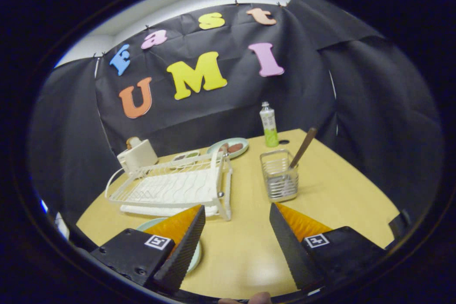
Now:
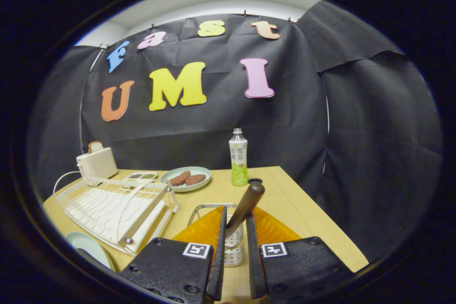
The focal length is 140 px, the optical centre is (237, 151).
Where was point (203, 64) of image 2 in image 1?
[216, 53]
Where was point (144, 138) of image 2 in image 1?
[177, 124]
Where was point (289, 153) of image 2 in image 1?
[305, 118]
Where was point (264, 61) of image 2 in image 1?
[269, 44]
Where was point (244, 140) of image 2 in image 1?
[272, 110]
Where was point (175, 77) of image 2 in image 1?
[193, 67]
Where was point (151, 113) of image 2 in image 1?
[178, 102]
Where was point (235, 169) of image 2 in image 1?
[268, 133]
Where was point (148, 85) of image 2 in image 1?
[168, 78]
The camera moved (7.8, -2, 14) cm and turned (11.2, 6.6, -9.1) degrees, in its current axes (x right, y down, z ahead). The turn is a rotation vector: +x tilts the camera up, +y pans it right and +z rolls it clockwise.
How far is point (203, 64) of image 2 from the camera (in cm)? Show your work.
In image 1: (216, 53)
Lens distortion: too large to triangulate
Depth ≈ 64.4 cm
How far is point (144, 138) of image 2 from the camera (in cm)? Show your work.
In image 1: (177, 124)
Lens distortion: too large to triangulate
Depth ≈ 70.0 cm
